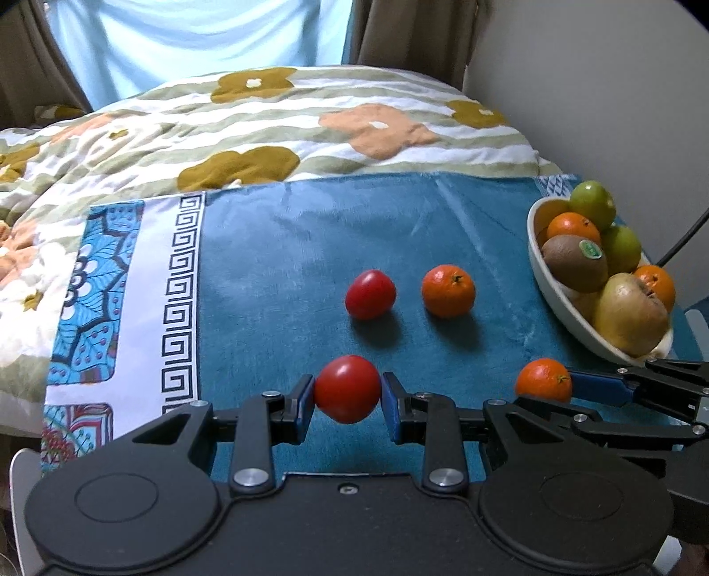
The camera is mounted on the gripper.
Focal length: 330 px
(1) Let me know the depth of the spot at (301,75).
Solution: 873 millimetres.
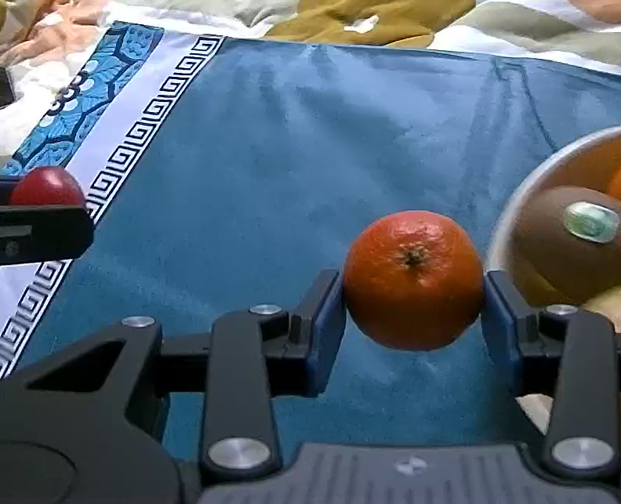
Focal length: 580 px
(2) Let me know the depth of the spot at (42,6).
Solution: 960 millimetres.
